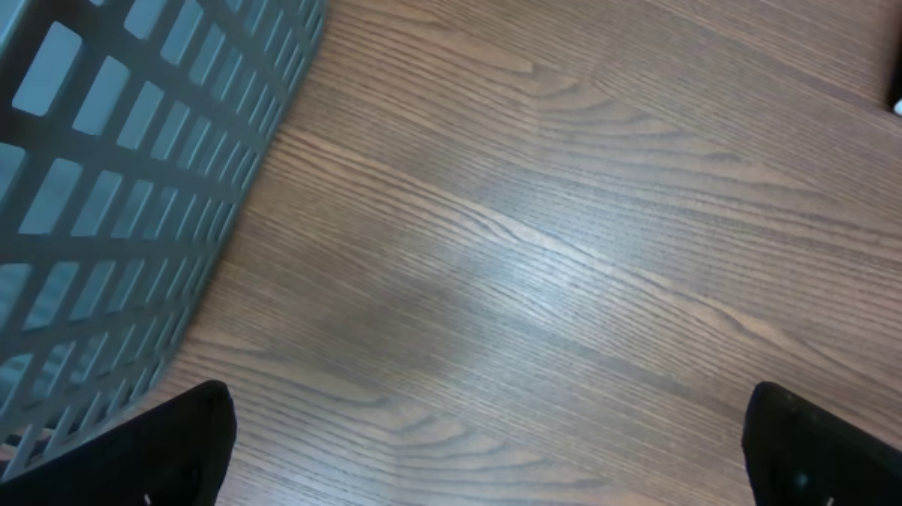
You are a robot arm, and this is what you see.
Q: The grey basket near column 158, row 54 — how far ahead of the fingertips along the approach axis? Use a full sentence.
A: The approach-axis offset between the TCP and the grey basket near column 158, row 54 is 118 mm.
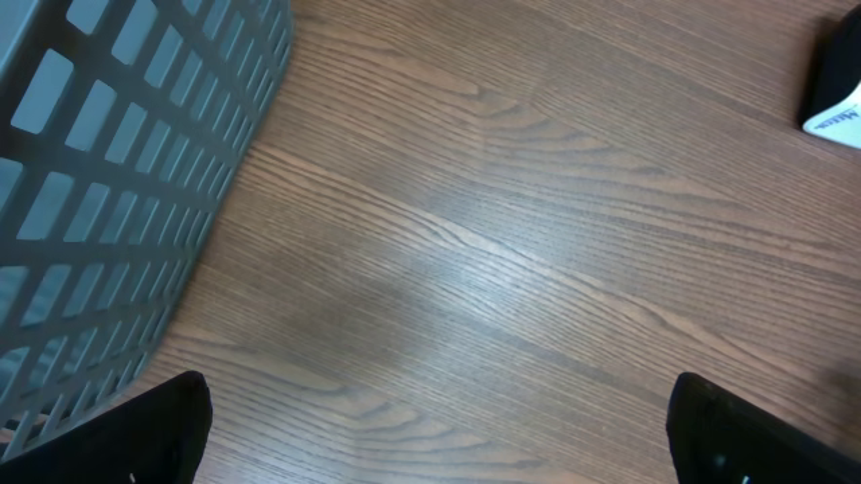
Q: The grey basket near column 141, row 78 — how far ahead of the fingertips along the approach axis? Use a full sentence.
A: The approach-axis offset between the TCP and the grey basket near column 141, row 78 is 118 mm.
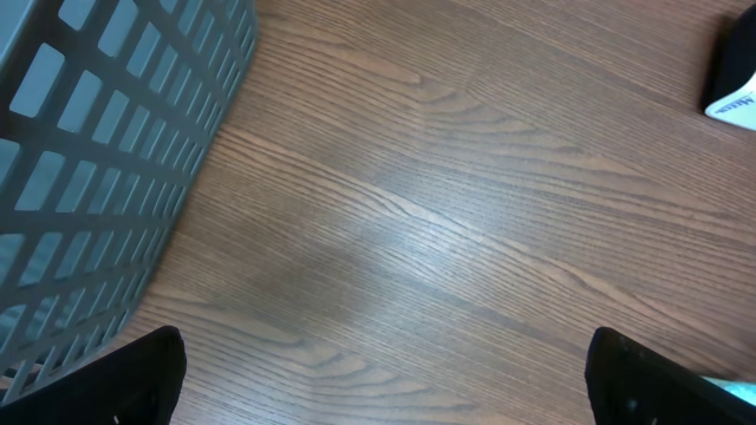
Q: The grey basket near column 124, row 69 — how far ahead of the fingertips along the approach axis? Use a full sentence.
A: The approach-axis offset between the TCP and the grey basket near column 124, row 69 is 118 mm.
